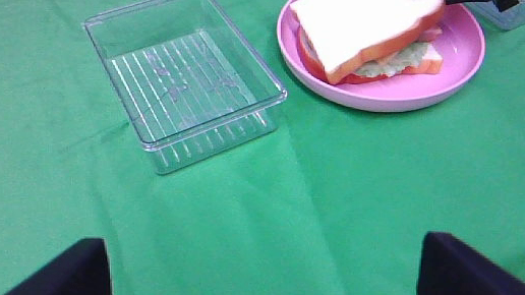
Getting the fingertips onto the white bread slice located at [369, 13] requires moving 11 cm to the right, 1 cm up and 39 cm forward.
